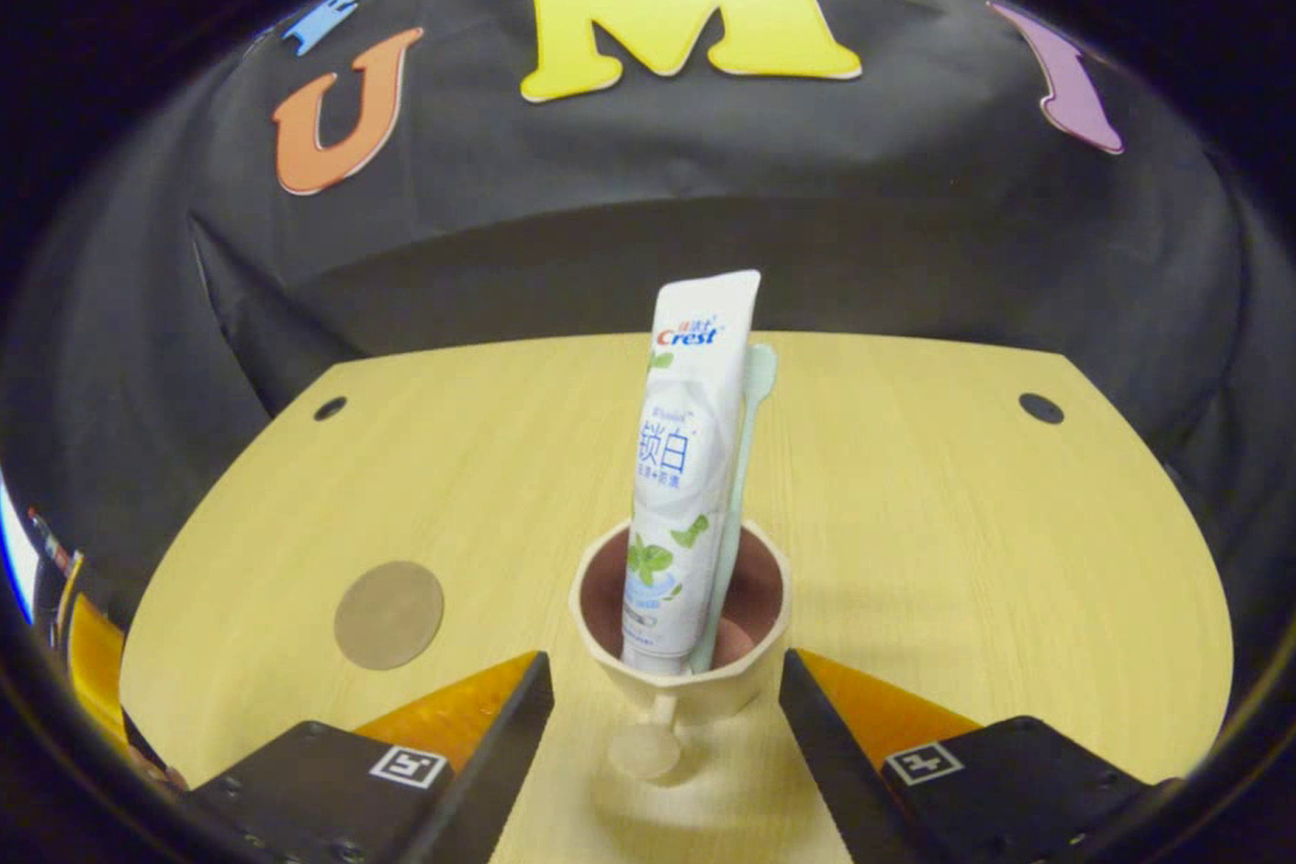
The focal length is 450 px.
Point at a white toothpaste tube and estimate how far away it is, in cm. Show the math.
Position in the image: (679, 484)
Edge pixels: (636, 464), (729, 475)
Apparent size = sqrt((729 - 636)^2 + (475 - 464)^2) = 94 px
Actual size: about 2.6 cm
Depth = focal length * actual size / apparent size = 450 * 2.6 / 94 = 12.4 cm
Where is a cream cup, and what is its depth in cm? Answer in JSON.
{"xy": [718, 692], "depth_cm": 13.0}
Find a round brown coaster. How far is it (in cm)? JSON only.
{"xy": [387, 613], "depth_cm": 23.8}
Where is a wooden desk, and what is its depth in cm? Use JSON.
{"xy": [910, 511], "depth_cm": 26.1}
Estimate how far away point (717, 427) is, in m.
0.12
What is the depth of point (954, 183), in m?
0.28
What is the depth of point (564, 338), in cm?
49.8
